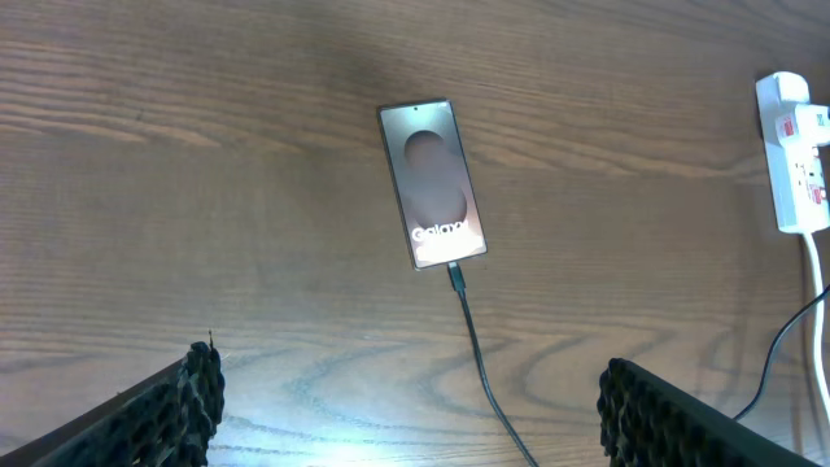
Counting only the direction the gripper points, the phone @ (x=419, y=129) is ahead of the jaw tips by 14.0in.
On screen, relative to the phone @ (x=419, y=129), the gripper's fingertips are lower.
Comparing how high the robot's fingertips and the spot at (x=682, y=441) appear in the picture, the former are higher.
